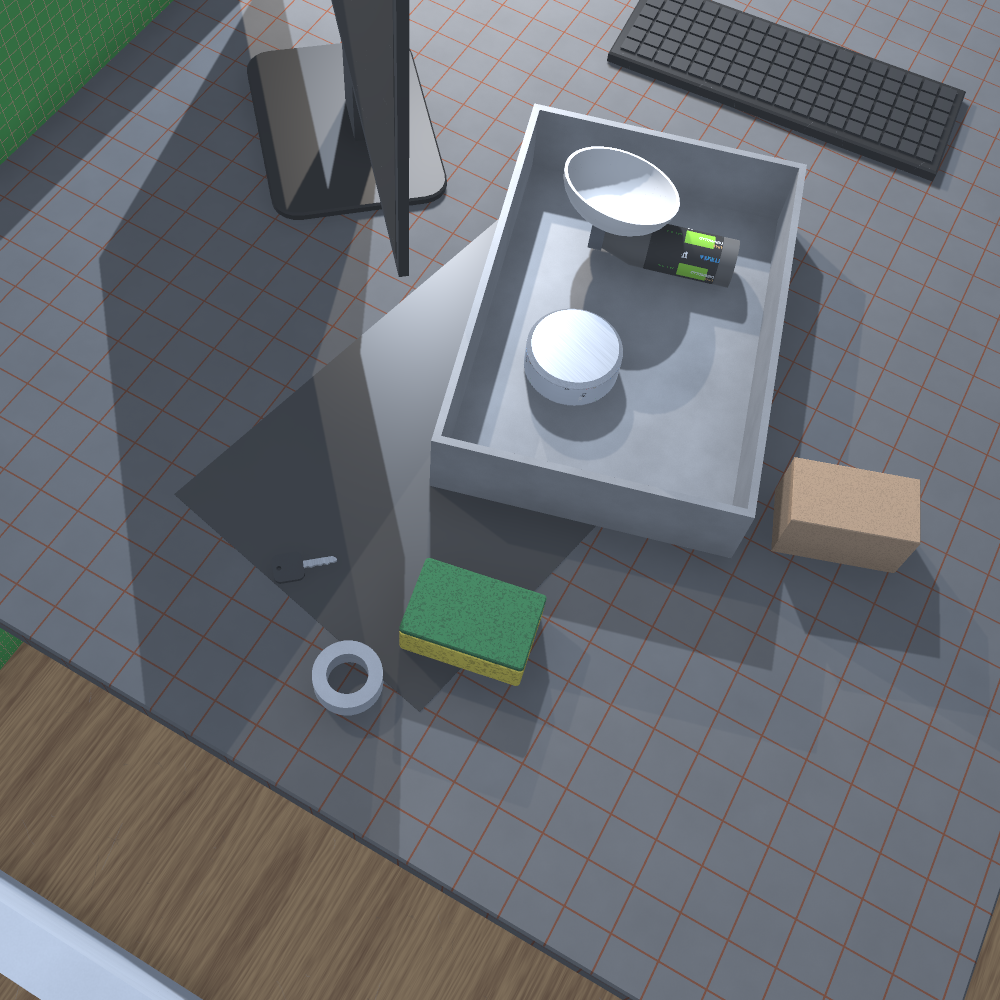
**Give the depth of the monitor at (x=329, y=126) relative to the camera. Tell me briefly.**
Approximately 1163mm.

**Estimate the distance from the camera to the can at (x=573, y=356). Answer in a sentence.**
It's 1021mm away.

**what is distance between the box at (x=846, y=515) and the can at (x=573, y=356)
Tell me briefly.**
~265mm

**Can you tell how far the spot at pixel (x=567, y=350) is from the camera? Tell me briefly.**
1024mm.

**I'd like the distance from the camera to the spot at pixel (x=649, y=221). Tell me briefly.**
Somewhere near 1079mm.

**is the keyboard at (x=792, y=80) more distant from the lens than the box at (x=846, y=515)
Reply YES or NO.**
YES

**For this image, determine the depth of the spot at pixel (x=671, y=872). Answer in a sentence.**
I'd estimate 863mm.

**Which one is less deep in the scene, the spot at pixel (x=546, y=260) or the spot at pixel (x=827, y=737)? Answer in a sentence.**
The spot at pixel (x=827, y=737) is in front.

